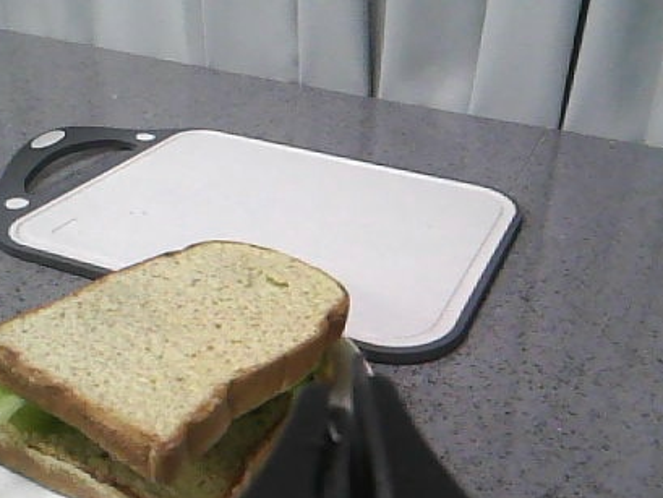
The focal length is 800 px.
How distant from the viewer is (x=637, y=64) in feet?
2.38

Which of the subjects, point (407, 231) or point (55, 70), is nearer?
point (407, 231)

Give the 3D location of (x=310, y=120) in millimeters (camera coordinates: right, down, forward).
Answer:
(-20, -123, 763)

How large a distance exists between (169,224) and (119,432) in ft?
0.90

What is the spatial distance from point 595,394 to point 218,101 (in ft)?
1.67

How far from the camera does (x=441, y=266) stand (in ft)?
1.68

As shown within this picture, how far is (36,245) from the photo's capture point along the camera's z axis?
512 millimetres

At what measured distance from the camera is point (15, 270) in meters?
0.50

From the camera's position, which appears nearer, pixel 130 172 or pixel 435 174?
pixel 130 172

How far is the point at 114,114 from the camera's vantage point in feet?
2.46

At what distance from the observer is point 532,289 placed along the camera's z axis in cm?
50.8

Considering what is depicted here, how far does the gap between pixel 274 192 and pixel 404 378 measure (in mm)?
226

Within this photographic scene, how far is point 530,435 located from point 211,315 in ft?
0.54

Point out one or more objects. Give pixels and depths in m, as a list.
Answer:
- bread (167, 343): 0.334 m

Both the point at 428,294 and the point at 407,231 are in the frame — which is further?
the point at 407,231

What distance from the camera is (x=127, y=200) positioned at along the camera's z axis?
578mm

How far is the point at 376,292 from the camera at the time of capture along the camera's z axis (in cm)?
48.3

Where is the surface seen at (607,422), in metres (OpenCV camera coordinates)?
(0.136, 0.085, 0.398)
